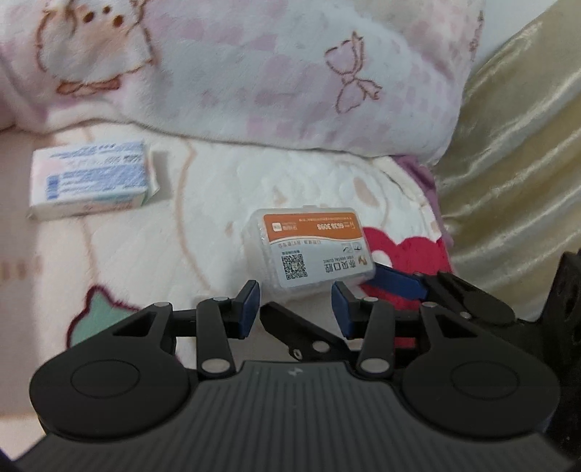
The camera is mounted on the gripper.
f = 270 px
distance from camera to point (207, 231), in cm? About 17.1 centimeters from the camera.
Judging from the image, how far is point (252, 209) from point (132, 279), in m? Roughly 0.098 meters in a straight line.
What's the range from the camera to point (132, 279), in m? 0.133 meters or so.
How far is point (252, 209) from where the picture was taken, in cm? Close to 19.7 centimeters.
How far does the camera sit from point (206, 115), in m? I'd estimate 0.182 meters.
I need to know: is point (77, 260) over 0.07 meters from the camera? Yep
